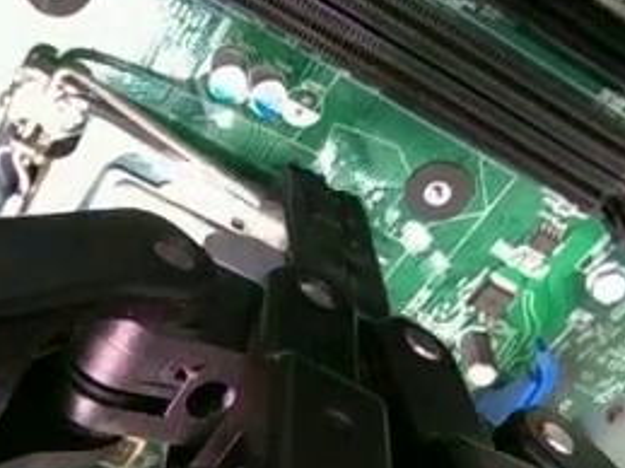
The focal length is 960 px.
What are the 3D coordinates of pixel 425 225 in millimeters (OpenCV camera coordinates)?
(21, -1, 180)

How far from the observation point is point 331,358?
0.108m

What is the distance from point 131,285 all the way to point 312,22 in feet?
0.222

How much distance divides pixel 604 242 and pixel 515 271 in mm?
17

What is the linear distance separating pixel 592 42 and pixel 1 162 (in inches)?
3.99

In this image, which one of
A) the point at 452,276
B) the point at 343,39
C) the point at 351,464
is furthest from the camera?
the point at 452,276

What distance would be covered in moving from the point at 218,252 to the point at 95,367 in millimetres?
31

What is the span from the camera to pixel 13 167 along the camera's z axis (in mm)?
167

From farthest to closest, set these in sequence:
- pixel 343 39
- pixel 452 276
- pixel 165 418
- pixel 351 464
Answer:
pixel 452 276
pixel 343 39
pixel 165 418
pixel 351 464

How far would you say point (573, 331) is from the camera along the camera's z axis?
0.193 m

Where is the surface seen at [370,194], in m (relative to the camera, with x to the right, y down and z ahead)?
(0.010, -0.007, 0.176)

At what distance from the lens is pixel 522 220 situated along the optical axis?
0.180 m

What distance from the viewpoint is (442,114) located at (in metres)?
0.163

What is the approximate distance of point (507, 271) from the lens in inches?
7.29

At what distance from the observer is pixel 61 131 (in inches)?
6.44

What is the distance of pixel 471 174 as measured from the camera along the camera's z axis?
0.572ft

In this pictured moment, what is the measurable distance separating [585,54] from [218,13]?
6.0 cm

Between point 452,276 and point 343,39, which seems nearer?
point 343,39

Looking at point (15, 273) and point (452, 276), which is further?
point (452, 276)

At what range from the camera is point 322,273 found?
0.428ft

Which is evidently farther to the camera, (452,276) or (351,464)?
(452,276)

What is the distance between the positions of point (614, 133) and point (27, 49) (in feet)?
0.326

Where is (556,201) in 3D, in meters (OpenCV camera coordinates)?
(0.044, -0.006, 0.177)
